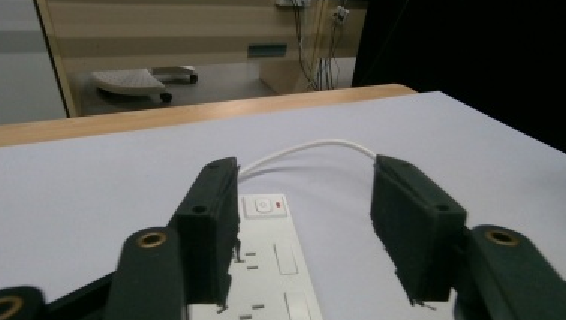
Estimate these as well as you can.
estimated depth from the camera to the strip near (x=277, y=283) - 23 cm
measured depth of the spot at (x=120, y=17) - 122 cm
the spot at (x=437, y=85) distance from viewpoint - 126 cm
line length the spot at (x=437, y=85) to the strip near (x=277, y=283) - 125 cm
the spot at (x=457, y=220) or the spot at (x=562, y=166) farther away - The spot at (x=562, y=166)
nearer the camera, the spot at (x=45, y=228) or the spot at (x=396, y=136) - The spot at (x=45, y=228)
